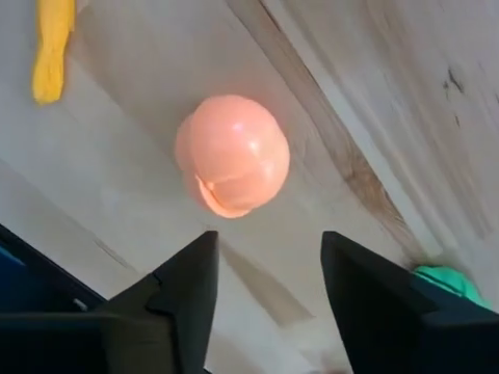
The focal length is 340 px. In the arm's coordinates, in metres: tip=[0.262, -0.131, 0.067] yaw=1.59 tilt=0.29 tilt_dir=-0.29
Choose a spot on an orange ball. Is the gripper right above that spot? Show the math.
Orange ball: at (231, 156)
Spot straight below the gripper: (279, 170)
Gap right in the picture ≈ -0.021 m
Gap up in the picture ≈ 0.008 m
Picture right, in the arm's axes = (cos(yaw), sin(yaw)) = (cos(1.59), sin(1.59)) = (-0.019, 1.000)
Picture up, in the arm's axes = (-sin(yaw), cos(yaw)) = (-1.000, -0.019)
Move = gap right × picture right + gap up × picture up = -0.021 × (-0.019, 1.000) + 0.008 × (-1.000, -0.019) = (-0.008, -0.021) m
New position = tip + move = (0.262, -0.131) + (-0.008, -0.021) = (0.254, -0.152) m
Distance to move = √((-0.008)² + (-0.021)²) = 0.022 m
Lined up (within 0.02 m)? 0.022 ≥ 0.02, so no
